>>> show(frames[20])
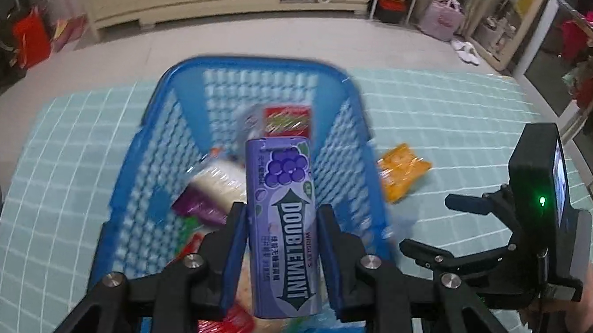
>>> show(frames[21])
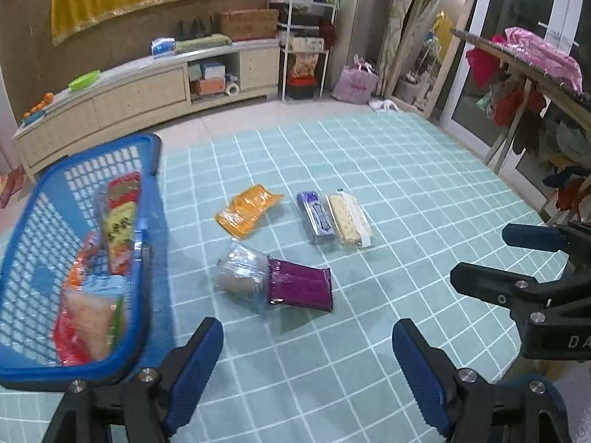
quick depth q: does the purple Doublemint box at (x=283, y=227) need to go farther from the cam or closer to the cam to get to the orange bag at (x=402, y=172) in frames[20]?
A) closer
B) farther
B) farther
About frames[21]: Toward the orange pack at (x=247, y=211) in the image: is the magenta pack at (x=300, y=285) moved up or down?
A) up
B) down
A) up
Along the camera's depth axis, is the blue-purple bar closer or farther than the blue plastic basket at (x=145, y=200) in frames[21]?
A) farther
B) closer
A) farther
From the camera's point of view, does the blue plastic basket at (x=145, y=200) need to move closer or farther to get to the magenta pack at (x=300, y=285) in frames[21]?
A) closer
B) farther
B) farther
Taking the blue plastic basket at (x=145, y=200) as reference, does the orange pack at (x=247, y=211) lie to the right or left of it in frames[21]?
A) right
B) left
A) right
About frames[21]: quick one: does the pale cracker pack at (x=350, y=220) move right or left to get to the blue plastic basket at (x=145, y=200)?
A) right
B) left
B) left
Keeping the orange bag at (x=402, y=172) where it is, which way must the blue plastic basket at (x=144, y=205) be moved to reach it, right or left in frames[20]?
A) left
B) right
B) right
